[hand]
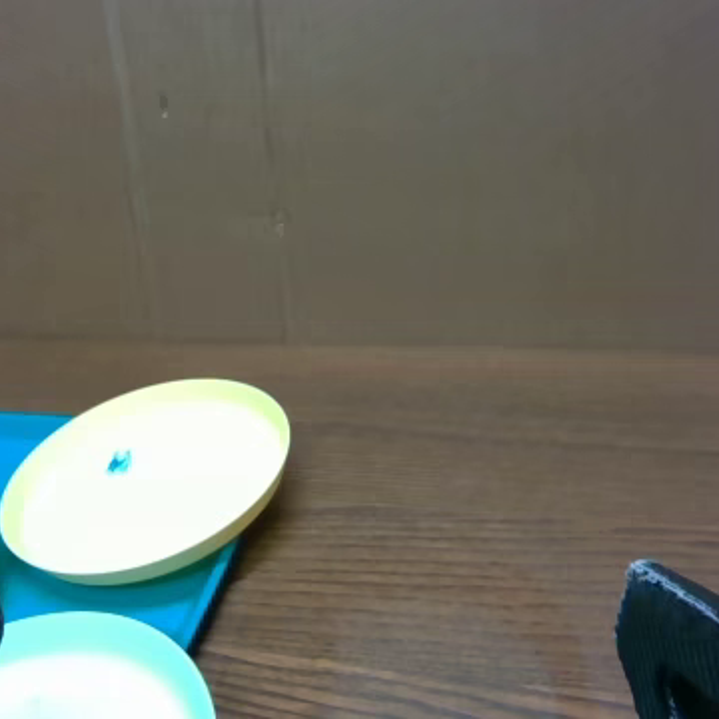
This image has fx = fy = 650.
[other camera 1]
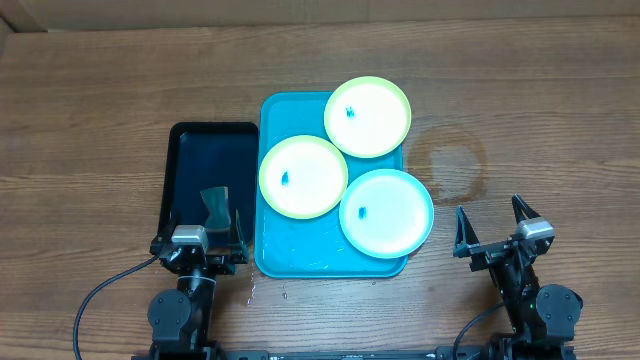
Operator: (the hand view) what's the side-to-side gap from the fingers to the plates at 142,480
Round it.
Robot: 11 cm left
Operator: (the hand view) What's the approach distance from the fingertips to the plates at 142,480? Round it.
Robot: 29 cm
